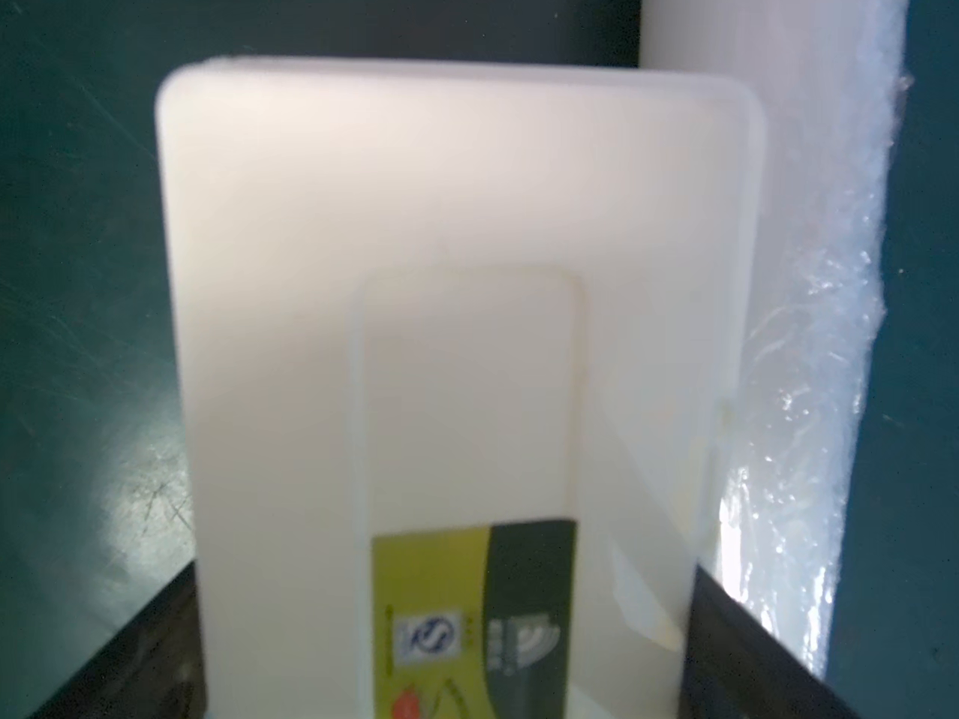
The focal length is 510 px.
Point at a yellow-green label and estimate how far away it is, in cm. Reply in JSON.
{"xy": [467, 591], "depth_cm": 7.4}
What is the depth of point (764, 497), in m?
0.12
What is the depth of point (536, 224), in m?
0.07
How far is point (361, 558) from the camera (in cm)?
7.1
